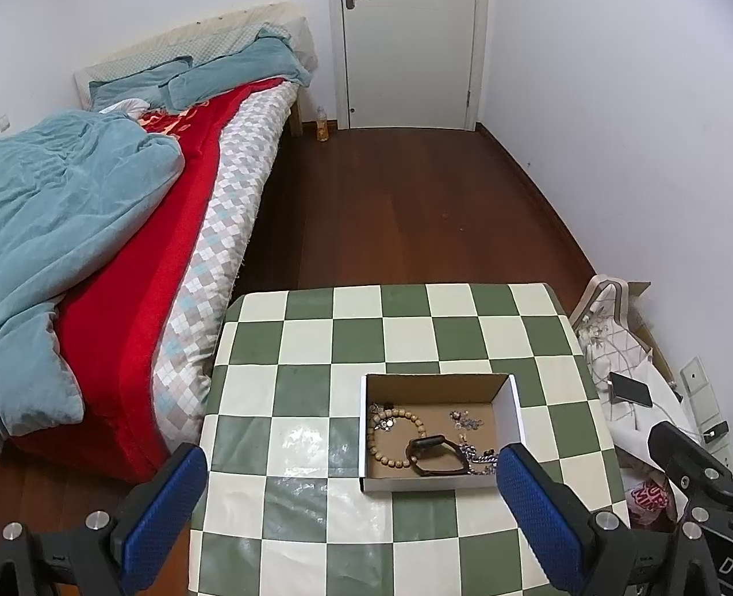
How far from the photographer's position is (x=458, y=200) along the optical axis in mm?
1500

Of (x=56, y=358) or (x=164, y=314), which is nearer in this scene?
(x=56, y=358)

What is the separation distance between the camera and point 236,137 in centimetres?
94.4

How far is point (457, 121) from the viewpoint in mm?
2055

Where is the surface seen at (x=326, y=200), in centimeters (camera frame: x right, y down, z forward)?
(-16.7, -42.6, 148.7)

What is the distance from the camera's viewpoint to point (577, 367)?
17.60 inches

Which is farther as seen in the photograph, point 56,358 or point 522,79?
point 522,79

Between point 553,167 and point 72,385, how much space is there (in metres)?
1.697

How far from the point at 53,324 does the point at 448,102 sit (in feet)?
7.376

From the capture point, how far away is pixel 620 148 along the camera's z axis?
33.70 inches

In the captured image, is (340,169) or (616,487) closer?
(616,487)

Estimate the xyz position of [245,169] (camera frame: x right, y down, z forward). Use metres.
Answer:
(-0.309, -0.342, 0.840)

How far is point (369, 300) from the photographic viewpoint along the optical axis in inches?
20.93

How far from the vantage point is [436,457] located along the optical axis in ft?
1.207

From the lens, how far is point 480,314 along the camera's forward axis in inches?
20.13

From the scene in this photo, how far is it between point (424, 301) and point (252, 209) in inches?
18.60

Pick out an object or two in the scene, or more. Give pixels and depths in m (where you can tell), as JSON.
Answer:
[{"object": "black watch", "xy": [435, 455], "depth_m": 0.369}, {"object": "bed", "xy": [162, 251], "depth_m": 0.561}, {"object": "shallow cardboard box", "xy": [510, 405], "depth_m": 0.357}, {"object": "green-and-white checkered table", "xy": [301, 572], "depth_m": 0.279}, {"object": "wooden bead bracelet", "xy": [384, 459]}, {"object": "silver chain", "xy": [483, 460]}]

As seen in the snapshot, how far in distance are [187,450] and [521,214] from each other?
161.4 centimetres
